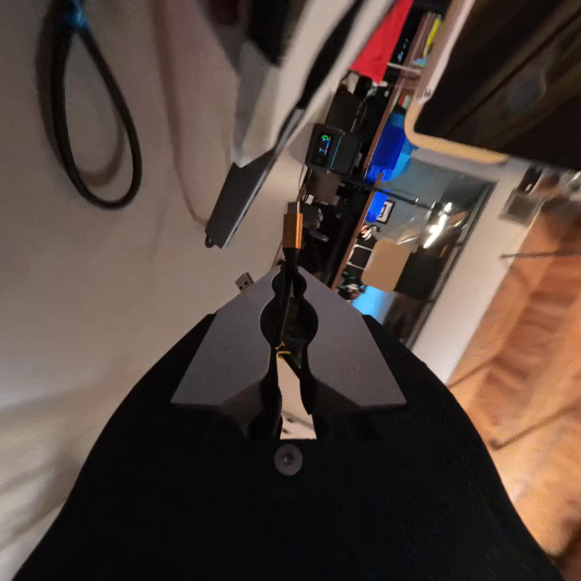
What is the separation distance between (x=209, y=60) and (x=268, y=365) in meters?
0.216

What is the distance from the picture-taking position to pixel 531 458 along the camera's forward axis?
2.448 metres

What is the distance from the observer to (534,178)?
10.437 feet

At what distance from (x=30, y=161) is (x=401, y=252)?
180.2 centimetres

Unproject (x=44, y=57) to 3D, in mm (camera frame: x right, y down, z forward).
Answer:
(-98, -93, 97)

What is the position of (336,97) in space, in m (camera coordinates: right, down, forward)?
(0.111, -0.462, 0.584)

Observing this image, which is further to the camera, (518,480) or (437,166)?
(437,166)

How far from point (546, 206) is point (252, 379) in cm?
478.0

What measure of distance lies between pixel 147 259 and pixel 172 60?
0.425 feet

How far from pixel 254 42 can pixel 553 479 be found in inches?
148.83

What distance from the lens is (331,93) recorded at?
1.546 ft

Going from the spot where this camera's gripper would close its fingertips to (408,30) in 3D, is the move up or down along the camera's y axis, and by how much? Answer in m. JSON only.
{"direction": "up", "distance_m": 1.772}

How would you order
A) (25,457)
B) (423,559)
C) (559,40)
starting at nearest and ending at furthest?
(423,559) < (25,457) < (559,40)

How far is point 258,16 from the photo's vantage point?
0.237 ft

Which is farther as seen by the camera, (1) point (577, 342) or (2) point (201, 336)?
(1) point (577, 342)

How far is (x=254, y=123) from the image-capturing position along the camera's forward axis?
4.09 inches

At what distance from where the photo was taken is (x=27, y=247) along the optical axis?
11.6 cm

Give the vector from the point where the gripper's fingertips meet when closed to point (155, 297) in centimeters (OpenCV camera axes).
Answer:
(-12.1, 1.9, 6.4)

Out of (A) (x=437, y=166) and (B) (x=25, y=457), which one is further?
(A) (x=437, y=166)

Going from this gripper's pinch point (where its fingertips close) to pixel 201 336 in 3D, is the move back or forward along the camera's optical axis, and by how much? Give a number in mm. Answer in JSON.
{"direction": "back", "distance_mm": 67}

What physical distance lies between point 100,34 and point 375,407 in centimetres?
18.9

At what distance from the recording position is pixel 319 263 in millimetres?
1821

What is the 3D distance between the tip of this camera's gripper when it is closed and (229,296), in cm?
25.5

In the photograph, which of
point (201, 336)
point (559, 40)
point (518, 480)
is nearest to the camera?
point (201, 336)

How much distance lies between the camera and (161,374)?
0.073 metres

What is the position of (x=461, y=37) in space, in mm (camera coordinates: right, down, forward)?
(258, -381, 368)

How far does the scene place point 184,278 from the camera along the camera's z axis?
0.817 ft
